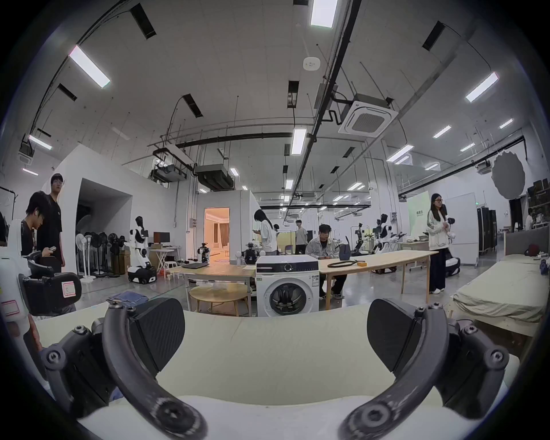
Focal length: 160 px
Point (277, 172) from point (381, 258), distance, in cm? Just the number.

879.7

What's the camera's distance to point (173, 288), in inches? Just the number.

110.8

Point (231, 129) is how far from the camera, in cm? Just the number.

560.9

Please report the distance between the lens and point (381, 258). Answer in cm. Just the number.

174.6

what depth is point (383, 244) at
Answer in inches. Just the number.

143.7

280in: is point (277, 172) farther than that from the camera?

Yep

